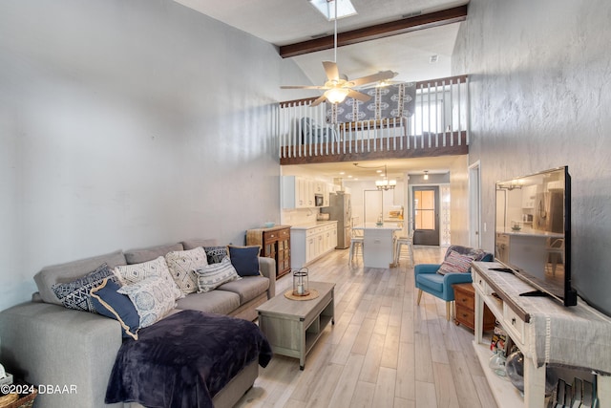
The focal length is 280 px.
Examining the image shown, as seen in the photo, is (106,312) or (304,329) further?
(304,329)

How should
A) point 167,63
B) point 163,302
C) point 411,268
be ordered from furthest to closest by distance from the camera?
point 411,268, point 167,63, point 163,302

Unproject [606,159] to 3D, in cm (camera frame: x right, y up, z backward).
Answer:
(155, 23, -144)

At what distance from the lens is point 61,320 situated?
73.0 inches

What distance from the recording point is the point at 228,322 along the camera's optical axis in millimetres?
2166

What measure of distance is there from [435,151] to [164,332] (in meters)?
5.07

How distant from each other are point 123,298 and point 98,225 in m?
1.13

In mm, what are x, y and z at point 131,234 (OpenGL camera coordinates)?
(-1922, -337, -3076)

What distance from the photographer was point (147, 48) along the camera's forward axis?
10.8 ft

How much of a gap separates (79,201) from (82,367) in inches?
61.7

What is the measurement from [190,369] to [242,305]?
1.60 metres

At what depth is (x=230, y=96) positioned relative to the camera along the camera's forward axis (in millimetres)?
4734

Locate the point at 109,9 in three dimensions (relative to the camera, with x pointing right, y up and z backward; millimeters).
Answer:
(-2039, 2025, -2898)

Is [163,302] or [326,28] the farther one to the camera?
[326,28]

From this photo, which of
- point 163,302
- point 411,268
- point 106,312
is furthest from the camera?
point 411,268

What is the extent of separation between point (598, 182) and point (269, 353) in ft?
7.89

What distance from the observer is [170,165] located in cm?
357

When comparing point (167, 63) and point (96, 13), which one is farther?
point (167, 63)

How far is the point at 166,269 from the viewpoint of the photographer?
2902mm

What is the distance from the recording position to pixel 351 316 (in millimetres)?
3578

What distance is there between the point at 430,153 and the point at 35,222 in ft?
18.2

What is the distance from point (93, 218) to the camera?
273 cm

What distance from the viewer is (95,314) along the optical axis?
6.40 feet
